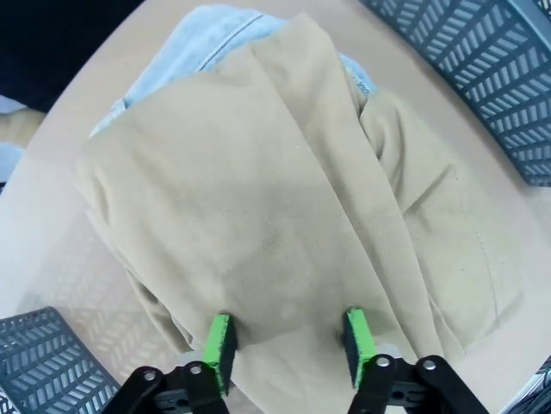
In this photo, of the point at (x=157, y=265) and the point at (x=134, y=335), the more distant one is the point at (x=134, y=335).
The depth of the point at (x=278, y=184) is 12.3 centimeters.
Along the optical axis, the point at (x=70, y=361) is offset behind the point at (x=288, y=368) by 9.4 centimeters.
